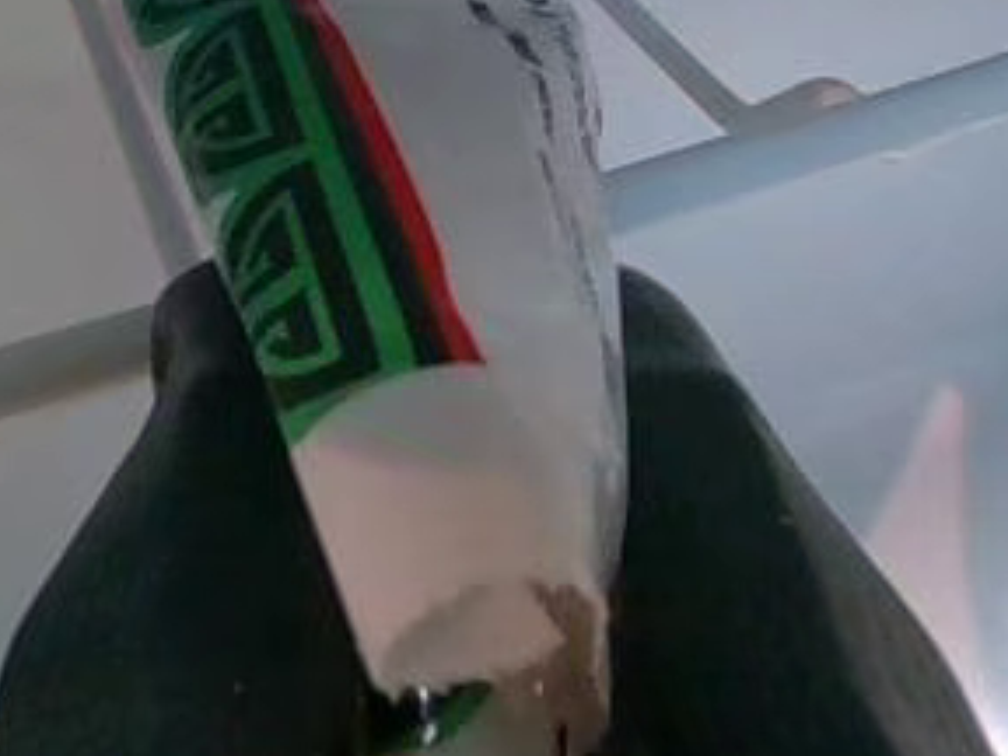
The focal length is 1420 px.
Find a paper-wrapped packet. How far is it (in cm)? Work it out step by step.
Pixel: (355, 50)
Edge pixels: (181, 160), (577, 33)
Size in the image = √((577 - 181)² + (160 - 33)²) = 416 px
Physical size ≈ 2.1 cm
Distance = focal length · physical size / size in the image = 1420 · 2.1 / 416 = 7.2 cm
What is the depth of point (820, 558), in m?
0.06
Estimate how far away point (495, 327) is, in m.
0.06
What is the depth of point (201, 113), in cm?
7.1
